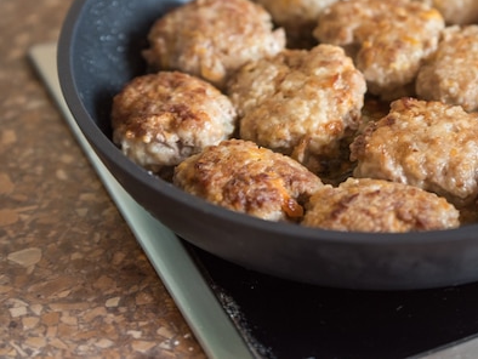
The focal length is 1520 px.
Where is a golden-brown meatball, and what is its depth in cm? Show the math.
Pixel: (379, 208)
Endpoints: (307, 205), (457, 211)
Apparent size = √((457 − 307)² + (211 − 205)²) = 150 px
Actual size ≈ 6.3 cm
Distance from the camera = focal length × actual size ÷ apparent size = 1520 × 6.3 ÷ 150 = 63.8 cm
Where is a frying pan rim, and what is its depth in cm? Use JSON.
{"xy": [330, 234], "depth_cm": 60.1}
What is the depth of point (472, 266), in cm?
61.7
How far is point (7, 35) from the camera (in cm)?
87.8
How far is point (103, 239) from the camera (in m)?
0.712
